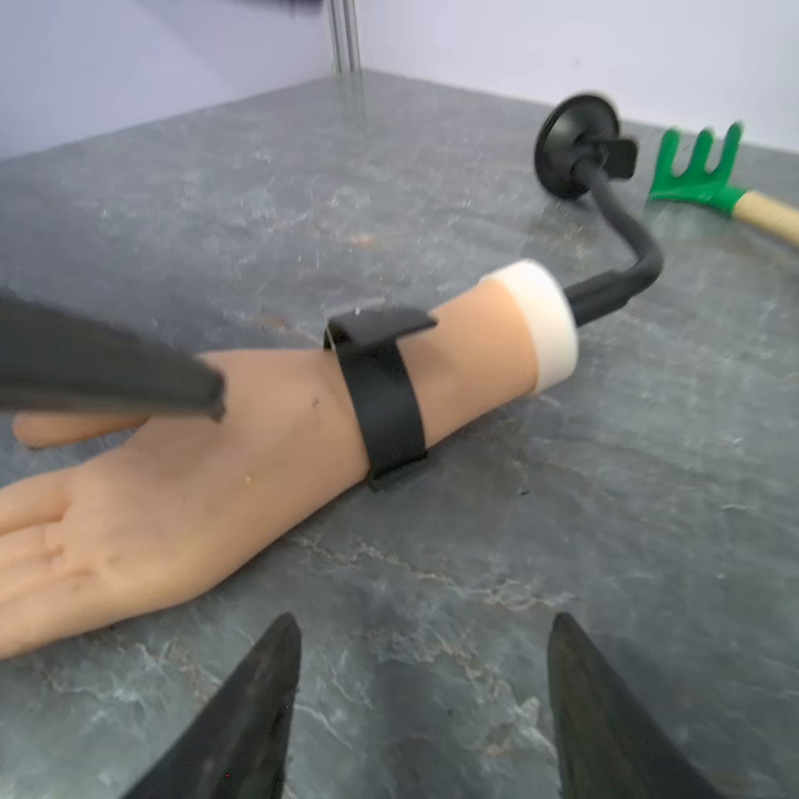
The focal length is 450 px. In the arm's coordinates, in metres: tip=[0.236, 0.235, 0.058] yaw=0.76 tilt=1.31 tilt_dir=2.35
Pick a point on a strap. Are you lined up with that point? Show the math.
Strap: pixel (373, 373)
Going straight down, the gripper lands at: (429, 708)
Error right in the image ≈ -0.015 m
Error up in the image ≈ 0.075 m
Image right, in the arm's axes = (cos(yaw), sin(yaw)) = (cos(0.76), sin(0.76)) = (0.725, 0.689)
Image up, in the arm's axes = (-sin(yaw), cos(yaw)) = (-0.689, 0.725)
Move = error right · image right + error up · image up = -0.015 · (0.725, 0.689) + 0.075 · (-0.689, 0.725) = (-0.063, 0.044) m
New position = tip + move = (0.236, 0.235) + (-0.063, 0.044) = (0.173, 0.279) m
Length of the move = √((-0.063)² + 0.044²) = 0.077 m
Lined up (within 0.02 m)? 0.077 ≥ 0.02, so no
